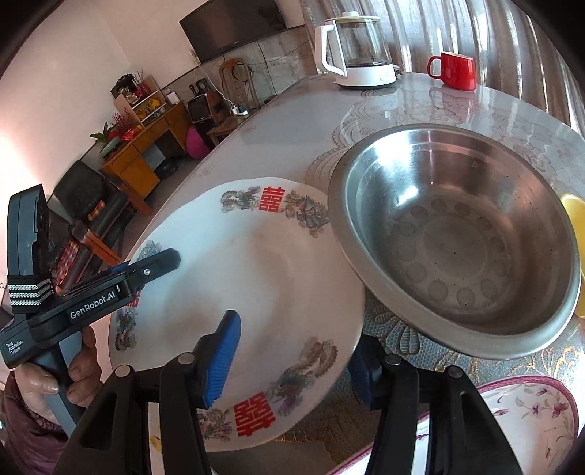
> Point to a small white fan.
The camera can't see the small white fan from here.
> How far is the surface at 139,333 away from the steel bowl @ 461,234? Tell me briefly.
The distance of the surface at 139,333 from the steel bowl @ 461,234 is about 0.258 m.
